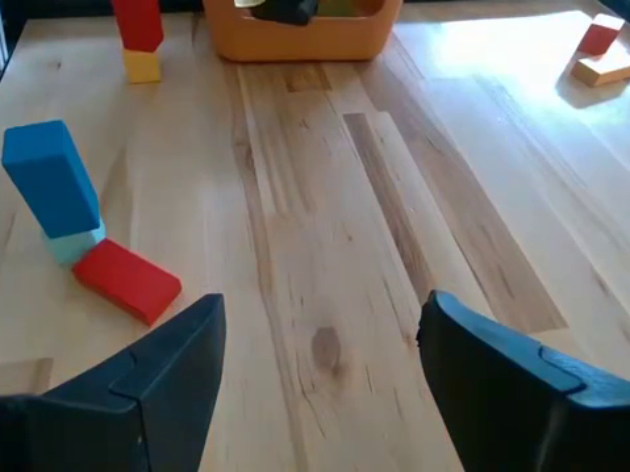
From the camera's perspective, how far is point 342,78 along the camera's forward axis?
434 mm

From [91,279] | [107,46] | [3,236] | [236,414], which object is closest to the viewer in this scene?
[236,414]

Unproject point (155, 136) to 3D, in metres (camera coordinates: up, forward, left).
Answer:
(0.085, 0.356, 0.136)

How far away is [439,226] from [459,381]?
0.804 ft

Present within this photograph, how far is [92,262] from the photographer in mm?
255

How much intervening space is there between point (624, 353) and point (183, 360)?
0.952ft

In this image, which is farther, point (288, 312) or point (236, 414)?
point (288, 312)

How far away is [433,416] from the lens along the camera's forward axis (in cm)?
23.4

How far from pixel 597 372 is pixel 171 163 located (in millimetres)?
322

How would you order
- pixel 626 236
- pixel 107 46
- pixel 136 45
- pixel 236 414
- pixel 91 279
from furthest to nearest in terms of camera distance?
pixel 107 46 > pixel 136 45 > pixel 626 236 > pixel 91 279 > pixel 236 414

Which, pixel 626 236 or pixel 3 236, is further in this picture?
pixel 626 236

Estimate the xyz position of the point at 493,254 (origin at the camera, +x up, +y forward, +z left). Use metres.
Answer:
(-0.013, 0.308, -0.124)

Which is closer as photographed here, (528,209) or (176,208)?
(176,208)

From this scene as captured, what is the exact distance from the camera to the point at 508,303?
28.4 cm

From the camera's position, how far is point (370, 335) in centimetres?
25.9

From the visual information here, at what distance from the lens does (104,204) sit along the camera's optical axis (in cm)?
30.4

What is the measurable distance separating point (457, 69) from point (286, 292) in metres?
0.332

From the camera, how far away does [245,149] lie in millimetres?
354

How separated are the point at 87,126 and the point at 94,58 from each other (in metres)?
0.116

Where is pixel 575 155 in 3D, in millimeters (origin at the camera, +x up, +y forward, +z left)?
(70, 386, -225)

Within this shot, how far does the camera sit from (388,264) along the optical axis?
0.294 m

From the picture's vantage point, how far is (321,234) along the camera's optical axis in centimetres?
30.5

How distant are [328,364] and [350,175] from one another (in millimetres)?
159
